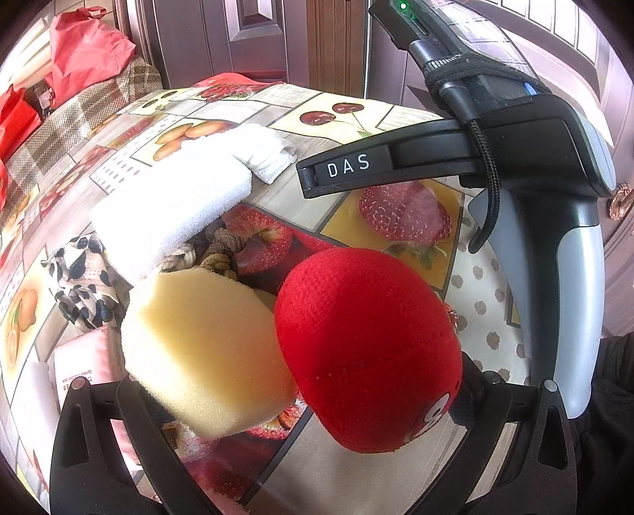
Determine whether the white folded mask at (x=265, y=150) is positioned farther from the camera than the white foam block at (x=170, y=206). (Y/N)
Y

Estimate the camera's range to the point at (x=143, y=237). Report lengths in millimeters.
about 95 mm

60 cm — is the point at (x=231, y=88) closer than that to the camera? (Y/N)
Y

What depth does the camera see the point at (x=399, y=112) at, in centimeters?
about 24.1 cm

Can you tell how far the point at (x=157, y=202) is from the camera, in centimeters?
about 10.3 cm

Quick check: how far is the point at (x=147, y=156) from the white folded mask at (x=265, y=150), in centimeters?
about 18.6 cm

